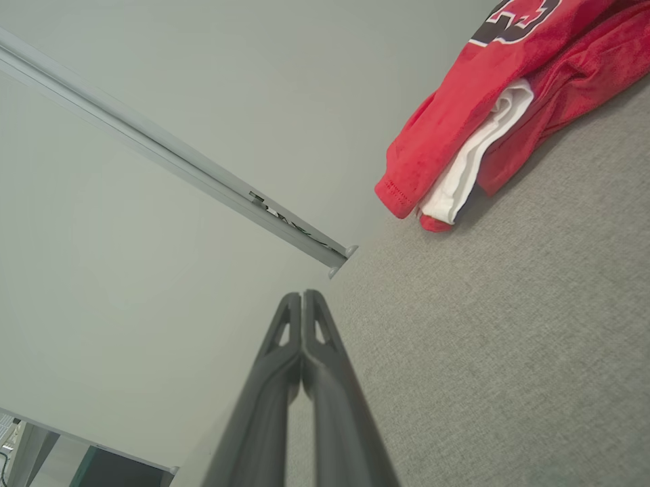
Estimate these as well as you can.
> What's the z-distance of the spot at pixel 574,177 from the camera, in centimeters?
21.4 cm
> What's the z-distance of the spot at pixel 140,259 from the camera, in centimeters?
76.1 cm
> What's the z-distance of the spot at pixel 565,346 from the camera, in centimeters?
16.0 cm
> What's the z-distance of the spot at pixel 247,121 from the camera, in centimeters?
66.9 cm
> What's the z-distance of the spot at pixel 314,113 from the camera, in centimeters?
67.1 cm
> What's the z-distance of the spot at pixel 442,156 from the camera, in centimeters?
25.9 cm
